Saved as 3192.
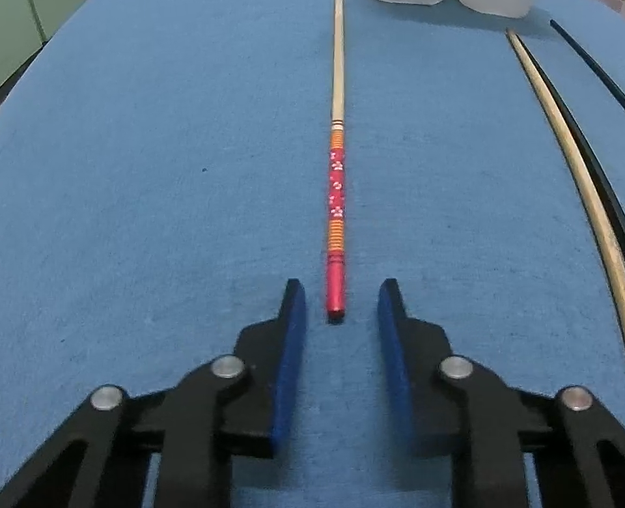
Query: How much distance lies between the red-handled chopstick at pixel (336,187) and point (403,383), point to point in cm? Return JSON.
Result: {"value_cm": 8.8}
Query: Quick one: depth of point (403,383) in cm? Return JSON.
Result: {"value_cm": 8.0}
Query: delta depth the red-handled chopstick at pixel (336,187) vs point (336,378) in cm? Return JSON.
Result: {"value_cm": 3.3}
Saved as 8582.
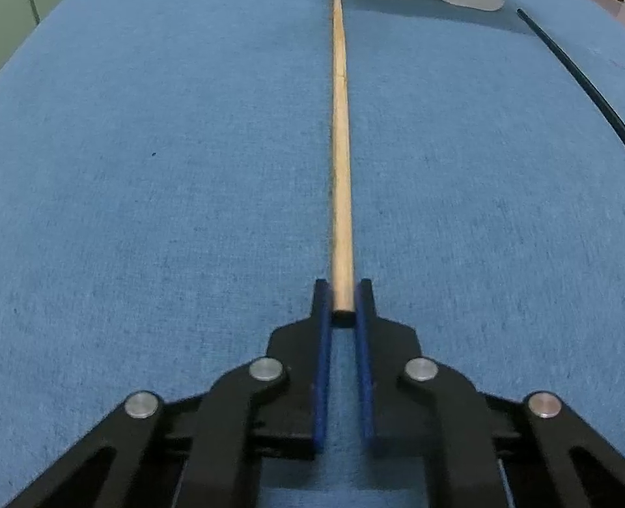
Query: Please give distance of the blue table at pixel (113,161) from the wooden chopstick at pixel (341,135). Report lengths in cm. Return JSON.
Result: {"value_cm": 10.3}
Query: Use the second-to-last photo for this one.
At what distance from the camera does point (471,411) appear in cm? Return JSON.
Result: {"value_cm": 6.7}
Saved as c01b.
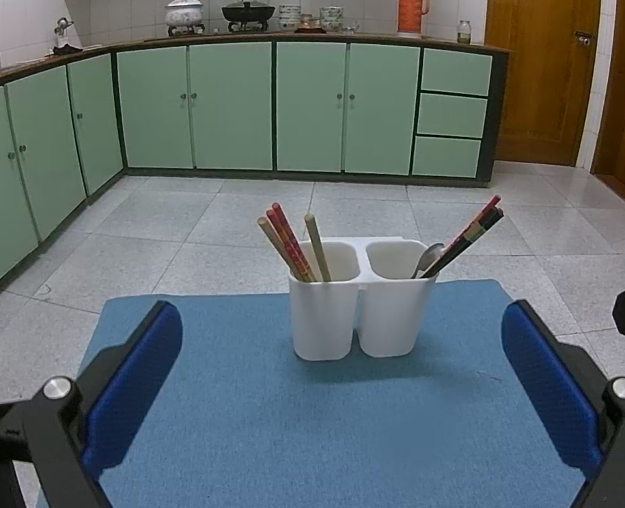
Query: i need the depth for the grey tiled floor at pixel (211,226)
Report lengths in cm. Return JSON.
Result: {"value_cm": 173.7}
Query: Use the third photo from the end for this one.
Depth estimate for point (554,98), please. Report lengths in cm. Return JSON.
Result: {"value_cm": 18.5}
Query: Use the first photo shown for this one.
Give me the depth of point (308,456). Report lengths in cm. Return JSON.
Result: {"value_cm": 10.4}
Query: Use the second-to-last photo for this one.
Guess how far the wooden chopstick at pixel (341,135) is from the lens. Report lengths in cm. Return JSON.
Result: {"value_cm": 16.4}
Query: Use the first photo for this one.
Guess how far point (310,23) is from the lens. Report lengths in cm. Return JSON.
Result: {"value_cm": 22.8}
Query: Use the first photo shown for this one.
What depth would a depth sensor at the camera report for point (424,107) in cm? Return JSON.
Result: {"value_cm": 18.1}
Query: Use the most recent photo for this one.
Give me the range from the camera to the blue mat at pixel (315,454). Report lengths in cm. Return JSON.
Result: {"value_cm": 34.5}
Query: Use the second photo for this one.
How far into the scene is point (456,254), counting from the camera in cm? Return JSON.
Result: {"value_cm": 13.8}
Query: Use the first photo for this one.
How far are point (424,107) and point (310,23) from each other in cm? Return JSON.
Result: {"value_cm": 10.7}
